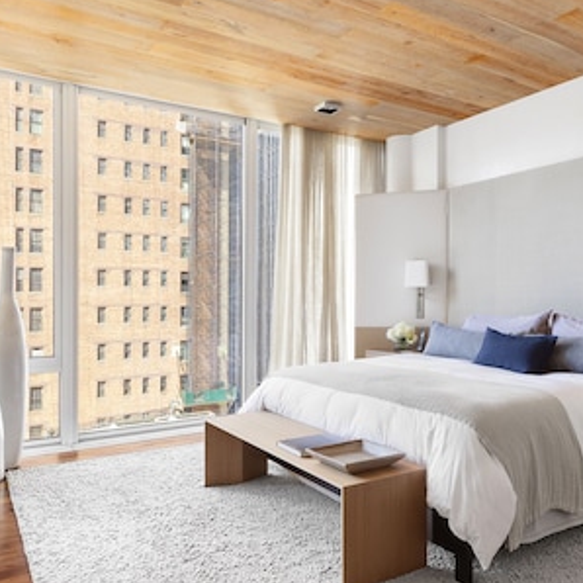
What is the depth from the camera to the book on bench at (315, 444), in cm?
262.1
